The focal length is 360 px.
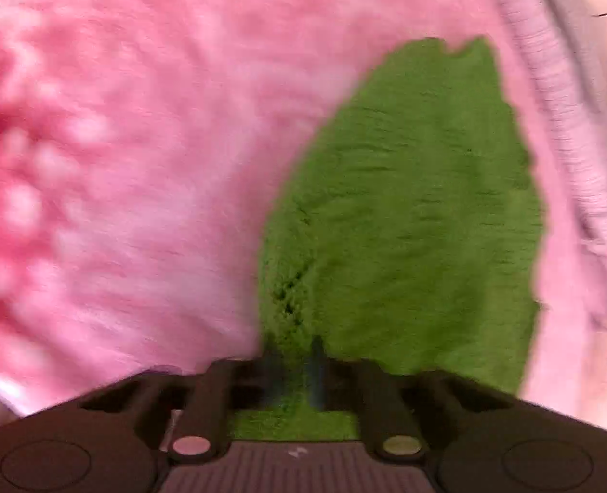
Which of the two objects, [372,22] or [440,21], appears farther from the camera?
[440,21]

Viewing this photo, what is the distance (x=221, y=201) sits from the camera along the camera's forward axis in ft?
0.497

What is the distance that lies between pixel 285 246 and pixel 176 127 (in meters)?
0.071

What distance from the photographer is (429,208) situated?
0.239 metres

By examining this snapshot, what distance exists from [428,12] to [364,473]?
41.7cm

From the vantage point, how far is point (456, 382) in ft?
0.289

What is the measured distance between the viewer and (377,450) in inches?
2.38

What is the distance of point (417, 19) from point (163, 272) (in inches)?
13.27

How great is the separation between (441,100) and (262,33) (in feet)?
0.537

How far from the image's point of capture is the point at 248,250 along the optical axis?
157 millimetres

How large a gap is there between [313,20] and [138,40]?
11.8 centimetres

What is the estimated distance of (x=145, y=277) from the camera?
0.421 feet

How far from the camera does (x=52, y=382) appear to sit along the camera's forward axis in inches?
4.07

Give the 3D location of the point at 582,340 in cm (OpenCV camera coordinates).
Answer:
(71.3, 22.9, 70.5)

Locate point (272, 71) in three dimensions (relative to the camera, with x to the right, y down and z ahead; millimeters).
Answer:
(-16, -91, 175)

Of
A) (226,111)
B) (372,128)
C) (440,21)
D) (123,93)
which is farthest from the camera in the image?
(440,21)

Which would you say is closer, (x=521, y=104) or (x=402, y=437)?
(x=402, y=437)

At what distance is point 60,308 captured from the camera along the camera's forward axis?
0.107m

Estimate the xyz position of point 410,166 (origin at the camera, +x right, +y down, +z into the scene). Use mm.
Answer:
(70, -53, 230)

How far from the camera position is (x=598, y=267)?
2.683 ft

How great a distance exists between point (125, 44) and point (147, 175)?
62 millimetres

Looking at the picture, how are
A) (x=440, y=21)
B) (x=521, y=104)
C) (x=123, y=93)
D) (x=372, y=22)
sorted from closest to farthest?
1. (x=123, y=93)
2. (x=372, y=22)
3. (x=440, y=21)
4. (x=521, y=104)
